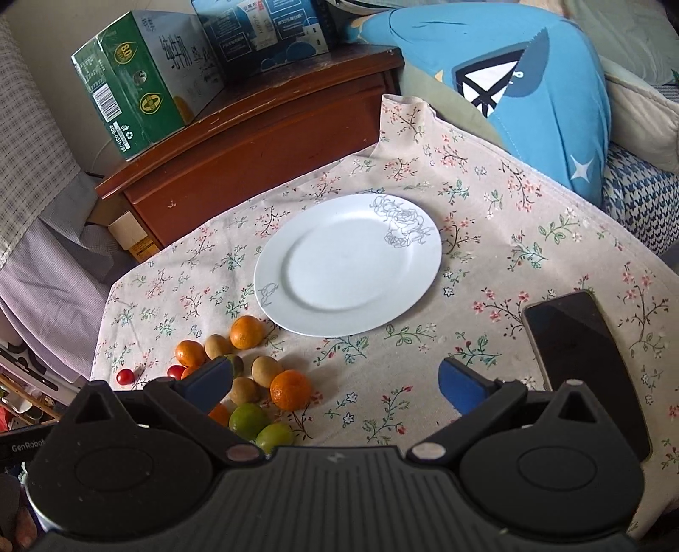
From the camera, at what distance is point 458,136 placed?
0.298 m

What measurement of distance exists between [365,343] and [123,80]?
0.442 metres

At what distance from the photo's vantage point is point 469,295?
271 mm

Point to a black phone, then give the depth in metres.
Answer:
(586, 365), 0.182 metres

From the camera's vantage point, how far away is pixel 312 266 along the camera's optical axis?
0.351 m

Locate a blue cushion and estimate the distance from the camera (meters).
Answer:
(531,81), 0.173 meters

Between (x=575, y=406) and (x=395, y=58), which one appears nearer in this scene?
(x=575, y=406)

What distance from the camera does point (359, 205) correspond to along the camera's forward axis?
15.19 inches

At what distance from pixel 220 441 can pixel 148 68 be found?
1.437ft

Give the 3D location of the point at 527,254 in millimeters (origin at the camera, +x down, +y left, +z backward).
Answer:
(-31, -196, -278)

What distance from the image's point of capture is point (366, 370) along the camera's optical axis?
257 mm

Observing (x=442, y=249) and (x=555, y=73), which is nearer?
(x=555, y=73)

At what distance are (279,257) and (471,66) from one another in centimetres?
29.9

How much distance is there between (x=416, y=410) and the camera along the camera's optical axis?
221mm

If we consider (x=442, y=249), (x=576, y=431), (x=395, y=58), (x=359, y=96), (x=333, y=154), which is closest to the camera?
(x=576, y=431)

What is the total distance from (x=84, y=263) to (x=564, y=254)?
2.607 ft

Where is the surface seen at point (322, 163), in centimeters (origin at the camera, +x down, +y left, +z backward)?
(-19.0, 1.9, -46.9)

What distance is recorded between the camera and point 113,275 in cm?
59.1

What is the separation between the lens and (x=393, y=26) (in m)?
0.321
